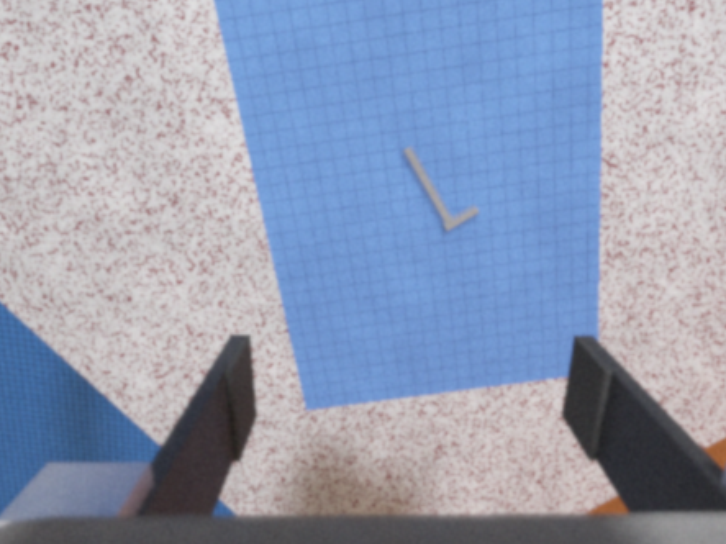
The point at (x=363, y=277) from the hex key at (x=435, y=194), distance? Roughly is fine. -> ~88 mm
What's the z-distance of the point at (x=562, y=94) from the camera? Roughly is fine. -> ~347 mm
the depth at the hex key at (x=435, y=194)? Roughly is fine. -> ~364 mm
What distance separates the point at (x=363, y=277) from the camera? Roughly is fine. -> ~395 mm
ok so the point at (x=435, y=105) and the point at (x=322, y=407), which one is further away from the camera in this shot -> the point at (x=322, y=407)
